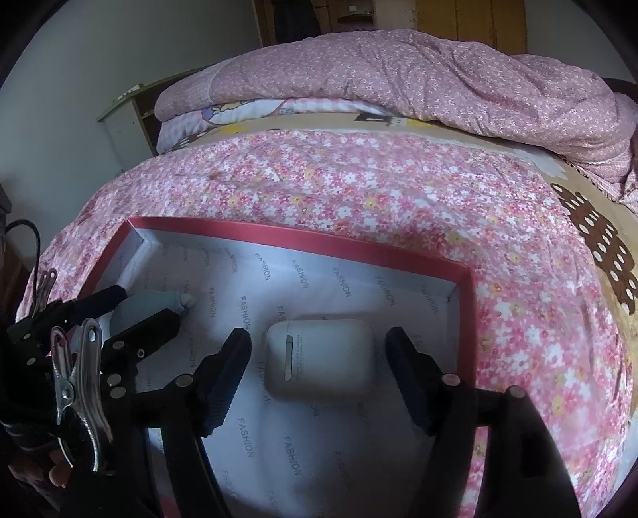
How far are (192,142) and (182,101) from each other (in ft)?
0.610

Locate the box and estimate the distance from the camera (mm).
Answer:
[303,239], 135 mm

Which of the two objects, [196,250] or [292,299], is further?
[196,250]

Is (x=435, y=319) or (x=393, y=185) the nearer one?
(x=435, y=319)

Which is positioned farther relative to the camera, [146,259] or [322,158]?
[322,158]

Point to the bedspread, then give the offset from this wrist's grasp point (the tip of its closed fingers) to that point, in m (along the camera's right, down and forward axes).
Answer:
(359, 187), offset (0.038, -0.116, 0.102)

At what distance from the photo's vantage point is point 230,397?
0.271ft

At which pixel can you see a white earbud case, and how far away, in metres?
(319,363), 0.103 metres

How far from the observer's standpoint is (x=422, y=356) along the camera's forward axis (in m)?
0.087

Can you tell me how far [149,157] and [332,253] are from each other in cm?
140.9

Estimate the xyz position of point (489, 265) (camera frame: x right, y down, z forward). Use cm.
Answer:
(10.9, -0.2, 13.0)

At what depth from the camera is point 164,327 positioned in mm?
120

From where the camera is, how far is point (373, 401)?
0.356ft

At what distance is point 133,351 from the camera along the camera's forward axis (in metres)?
0.093

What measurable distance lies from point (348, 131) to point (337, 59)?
0.249 metres

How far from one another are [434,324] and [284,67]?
60.3 cm

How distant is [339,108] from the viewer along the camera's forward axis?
0.472 meters

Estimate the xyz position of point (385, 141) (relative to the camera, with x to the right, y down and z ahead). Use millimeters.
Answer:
(96, -185, 313)

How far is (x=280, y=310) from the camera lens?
143mm

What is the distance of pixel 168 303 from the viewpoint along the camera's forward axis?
0.141 meters
